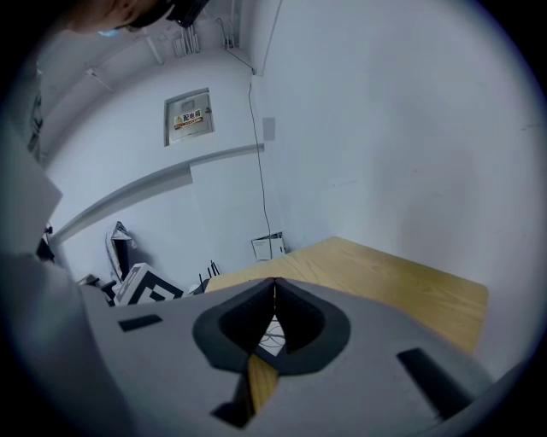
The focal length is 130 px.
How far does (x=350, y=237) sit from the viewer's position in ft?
1.63

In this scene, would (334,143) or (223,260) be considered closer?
(334,143)

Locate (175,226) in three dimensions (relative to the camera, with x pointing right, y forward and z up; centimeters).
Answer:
(-92.2, 102.1, -10.8)

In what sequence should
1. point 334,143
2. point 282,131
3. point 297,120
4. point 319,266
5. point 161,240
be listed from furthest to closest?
point 161,240 → point 282,131 → point 297,120 → point 334,143 → point 319,266

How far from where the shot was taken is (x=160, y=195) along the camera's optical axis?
0.97 m

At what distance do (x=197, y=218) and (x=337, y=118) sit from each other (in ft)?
4.00

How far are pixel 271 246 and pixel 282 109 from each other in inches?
40.35

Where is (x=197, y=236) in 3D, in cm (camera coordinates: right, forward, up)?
(-71.7, 107.2, -20.2)

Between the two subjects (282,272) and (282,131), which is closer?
(282,272)

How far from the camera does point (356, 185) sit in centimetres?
40.8

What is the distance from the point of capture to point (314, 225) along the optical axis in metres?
0.77

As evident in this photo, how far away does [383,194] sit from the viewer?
1.039ft

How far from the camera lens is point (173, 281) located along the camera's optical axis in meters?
1.04

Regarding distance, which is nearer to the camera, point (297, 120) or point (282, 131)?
point (297, 120)

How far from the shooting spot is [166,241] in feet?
3.31

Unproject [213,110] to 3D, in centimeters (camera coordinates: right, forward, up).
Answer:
(-54.6, 88.9, 92.7)

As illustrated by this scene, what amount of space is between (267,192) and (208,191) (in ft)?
1.66

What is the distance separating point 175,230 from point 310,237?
118.2 centimetres

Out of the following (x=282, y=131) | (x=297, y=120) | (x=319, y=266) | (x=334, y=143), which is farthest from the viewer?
(x=282, y=131)

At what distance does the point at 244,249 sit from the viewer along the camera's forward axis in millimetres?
1101

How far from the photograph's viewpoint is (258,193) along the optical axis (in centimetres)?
108.9

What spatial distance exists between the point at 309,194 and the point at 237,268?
89.6 cm

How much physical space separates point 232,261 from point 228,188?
0.64 meters
